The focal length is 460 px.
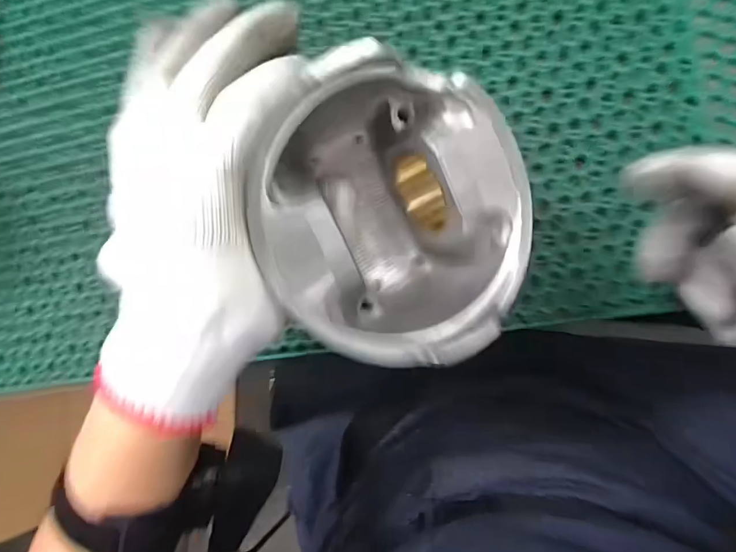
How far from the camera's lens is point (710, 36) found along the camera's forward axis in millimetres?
255

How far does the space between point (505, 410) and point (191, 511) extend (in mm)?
328

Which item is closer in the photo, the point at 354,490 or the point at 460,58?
the point at 460,58

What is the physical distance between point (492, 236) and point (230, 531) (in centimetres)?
21.2

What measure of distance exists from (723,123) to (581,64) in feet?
0.268

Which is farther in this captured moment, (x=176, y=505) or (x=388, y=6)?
(x=388, y=6)

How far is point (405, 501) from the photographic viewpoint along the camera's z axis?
34.3cm

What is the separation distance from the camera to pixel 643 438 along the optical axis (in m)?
0.387

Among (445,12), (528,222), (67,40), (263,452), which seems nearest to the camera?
(528,222)

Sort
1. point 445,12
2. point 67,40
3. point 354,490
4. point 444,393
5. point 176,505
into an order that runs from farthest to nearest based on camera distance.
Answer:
point 444,393, point 354,490, point 67,40, point 445,12, point 176,505

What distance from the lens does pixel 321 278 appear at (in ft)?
0.568

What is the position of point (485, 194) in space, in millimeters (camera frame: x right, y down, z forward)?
(47, -33, 185)

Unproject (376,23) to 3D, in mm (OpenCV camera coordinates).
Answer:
(5, -152, 280)

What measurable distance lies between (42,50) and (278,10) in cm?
25.4

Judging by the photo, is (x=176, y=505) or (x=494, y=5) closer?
(x=176, y=505)

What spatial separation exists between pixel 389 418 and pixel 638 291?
25.5 centimetres

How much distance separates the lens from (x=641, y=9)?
0.256 m

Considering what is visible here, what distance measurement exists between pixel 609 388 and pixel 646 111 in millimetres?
256

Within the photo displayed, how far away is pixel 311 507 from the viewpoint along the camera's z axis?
437mm

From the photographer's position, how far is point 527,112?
0.872 feet

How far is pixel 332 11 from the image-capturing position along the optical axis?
28.5 cm

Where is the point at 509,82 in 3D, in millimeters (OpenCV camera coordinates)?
(81, -111, 267)

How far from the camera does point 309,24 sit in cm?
28.6
